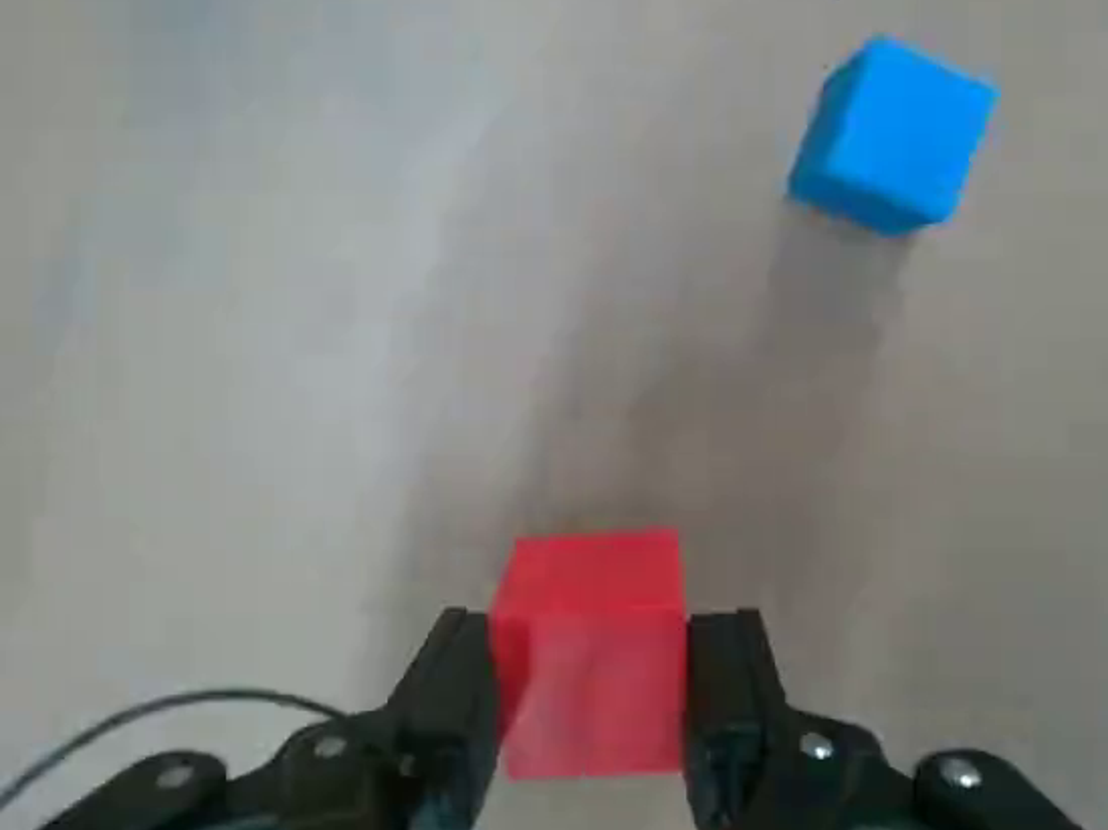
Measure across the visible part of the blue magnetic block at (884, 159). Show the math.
True size ~ 4.6 cm
Edges: (860, 225), (924, 55)
Apparent size = sqrt((924 - 860)**2 + (225 - 55)**2) = 182 px
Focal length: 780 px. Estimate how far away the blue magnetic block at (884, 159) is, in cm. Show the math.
Depth = focal length * true size / apparent size = 780 * 4.6 / 182 = 19.7 cm
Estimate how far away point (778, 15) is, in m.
0.219
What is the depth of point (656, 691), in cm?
13.2
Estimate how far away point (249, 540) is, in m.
0.214
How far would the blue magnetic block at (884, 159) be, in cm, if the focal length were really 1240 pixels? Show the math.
Depth = focal length * true size / apparent size = 1240 * 4.6 / 182 = 31.3 cm
